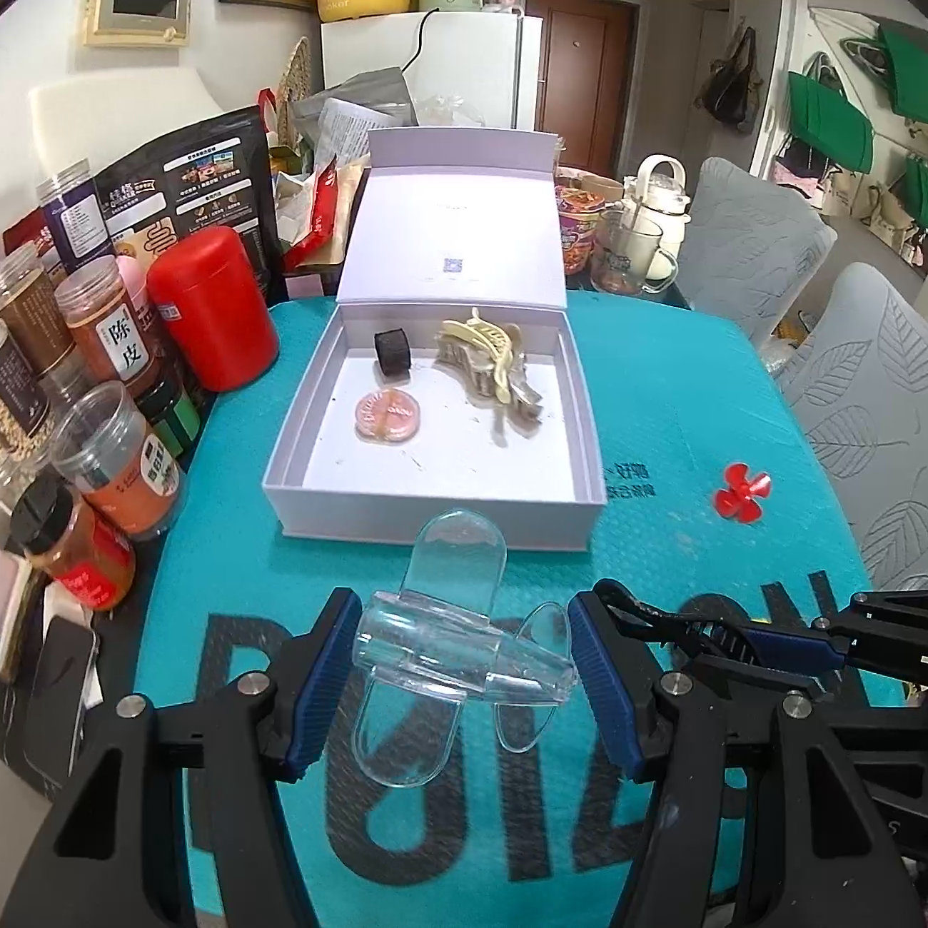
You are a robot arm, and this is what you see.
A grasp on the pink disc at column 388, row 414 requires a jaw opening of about 2in.
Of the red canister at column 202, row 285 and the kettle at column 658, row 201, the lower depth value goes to the red canister.
